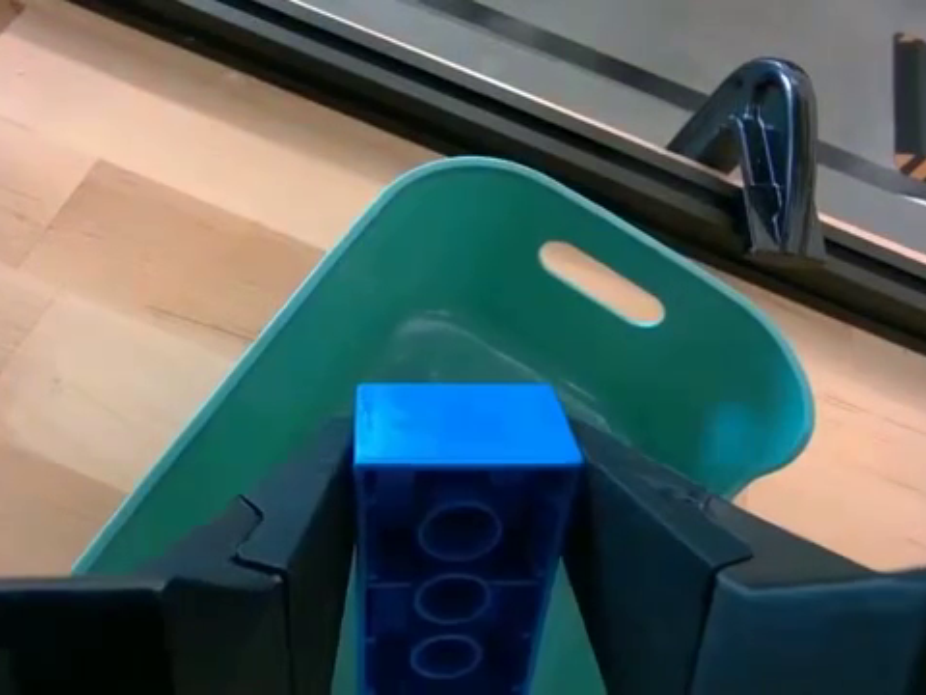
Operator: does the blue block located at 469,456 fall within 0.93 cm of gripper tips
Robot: No
